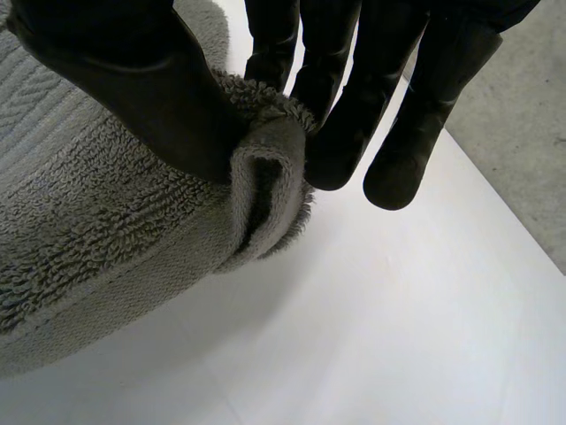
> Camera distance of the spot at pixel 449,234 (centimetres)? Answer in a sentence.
That's 37.6 cm.
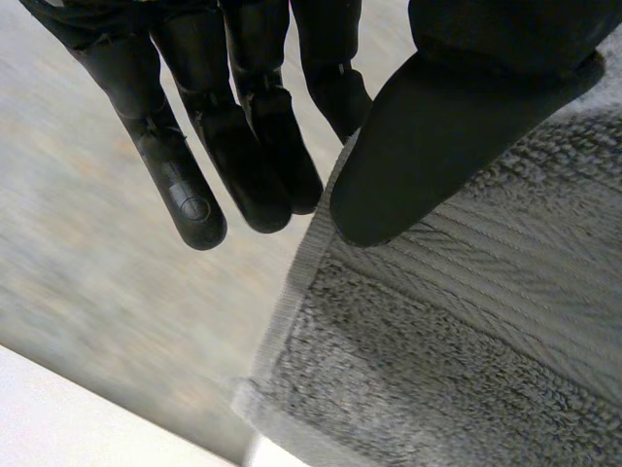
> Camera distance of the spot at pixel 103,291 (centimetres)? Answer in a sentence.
That's 54.3 cm.
